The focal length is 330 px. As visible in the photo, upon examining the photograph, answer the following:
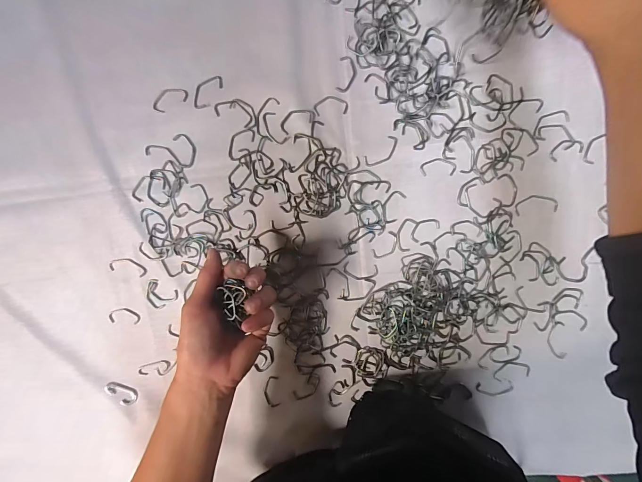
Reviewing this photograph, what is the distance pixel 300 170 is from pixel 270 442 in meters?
0.319

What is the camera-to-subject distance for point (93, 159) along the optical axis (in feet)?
1.148

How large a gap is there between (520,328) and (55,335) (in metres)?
0.522

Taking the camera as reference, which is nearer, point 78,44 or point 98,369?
point 78,44

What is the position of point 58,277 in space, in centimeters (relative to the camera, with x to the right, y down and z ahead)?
(-28.9, 4.0, 36.4)

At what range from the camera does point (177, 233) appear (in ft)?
1.185

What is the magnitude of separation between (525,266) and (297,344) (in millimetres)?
264

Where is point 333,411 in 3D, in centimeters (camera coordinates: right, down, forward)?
(1.4, 19.8, 38.2)

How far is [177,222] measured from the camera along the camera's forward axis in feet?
1.180

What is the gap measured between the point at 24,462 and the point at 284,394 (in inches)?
13.65

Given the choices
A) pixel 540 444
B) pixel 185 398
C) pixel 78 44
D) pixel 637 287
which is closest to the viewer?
pixel 637 287

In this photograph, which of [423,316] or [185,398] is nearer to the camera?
[185,398]

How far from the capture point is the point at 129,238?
1.195ft

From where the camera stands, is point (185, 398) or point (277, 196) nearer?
point (185, 398)

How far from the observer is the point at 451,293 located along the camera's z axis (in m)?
0.362

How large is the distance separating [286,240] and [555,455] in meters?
0.381

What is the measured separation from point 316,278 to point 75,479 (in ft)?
1.337

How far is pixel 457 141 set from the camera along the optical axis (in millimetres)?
339

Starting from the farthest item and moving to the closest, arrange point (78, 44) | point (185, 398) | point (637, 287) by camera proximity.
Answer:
1. point (78, 44)
2. point (185, 398)
3. point (637, 287)

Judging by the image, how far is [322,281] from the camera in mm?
365

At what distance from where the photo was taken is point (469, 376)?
1.227 feet

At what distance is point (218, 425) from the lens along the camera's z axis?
0.923 ft

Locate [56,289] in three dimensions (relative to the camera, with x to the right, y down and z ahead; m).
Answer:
(-0.293, 0.054, 0.365)
